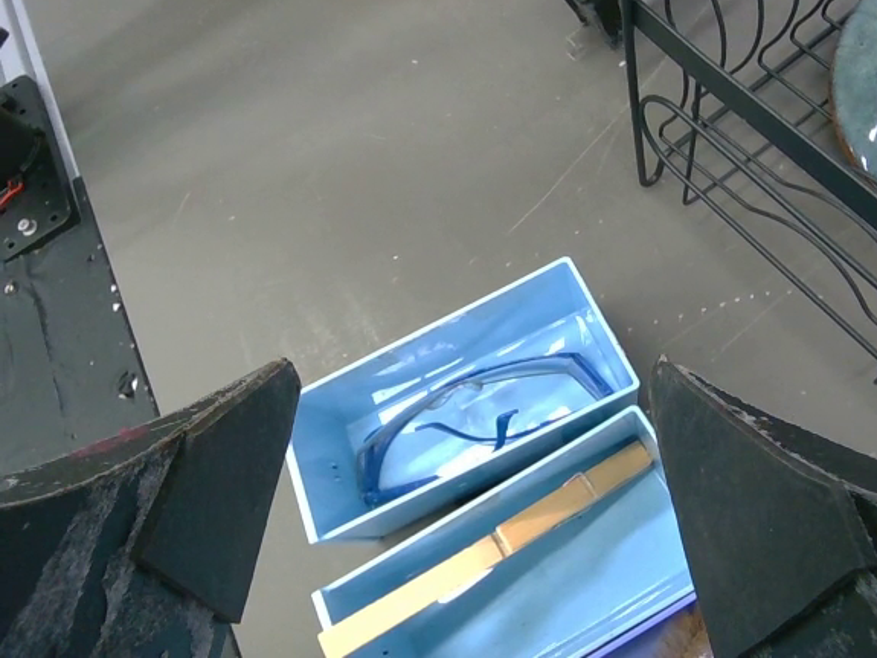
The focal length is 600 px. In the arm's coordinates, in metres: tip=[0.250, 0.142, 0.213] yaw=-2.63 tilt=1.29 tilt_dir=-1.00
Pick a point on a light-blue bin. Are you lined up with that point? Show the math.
Light-blue bin: pixel (543, 315)
Spot straight below the gripper: (534, 458)
Gap right in the picture ≈ 0.002 m
Gap up in the picture ≈ 0.086 m
Picture right, in the arm's axes = (cos(yaw), sin(yaw)) = (cos(-2.63), sin(-2.63)) = (-0.872, -0.490)
Picture up, in the arm's axes = (-sin(yaw), cos(yaw)) = (0.490, -0.872)
Move = gap right * picture right + gap up * picture up = 0.002 * (-0.872, -0.490) + 0.086 * (0.490, -0.872) = (0.040, -0.076) m
Target = tip + move = (0.250, 0.142) + (0.040, -0.076) = (0.290, 0.066) m
Distance to move = sqrt(0.040^2 + (-0.076)^2) = 0.086 m
Lined up (within 0.02 m)? 0.086 >= 0.02, so no
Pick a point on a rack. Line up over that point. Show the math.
Rack: pixel (743, 5)
Spot straight below the gripper: (534, 458)
Gap right in the picture ≈ 0.152 m
Gap up in the picture ≈ 0.314 m
Picture right, in the arm's axes = (cos(yaw), sin(yaw)) = (cos(-2.63), sin(-2.63)) = (-0.872, -0.490)
Picture up, in the arm's axes = (-sin(yaw), cos(yaw)) = (0.490, -0.872)
Move = gap right * picture right + gap up * picture up = 0.152 * (-0.872, -0.490) + 0.314 * (0.490, -0.872) = (0.021, -0.348) m
Target = tip + move = (0.250, 0.142) + (0.021, -0.348) = (0.271, -0.206) m
Distance to move = sqrt(0.021^2 + (-0.348)^2) = 0.349 m
Lined up before moving (within 0.02 m)? 0.349 >= 0.02, so no
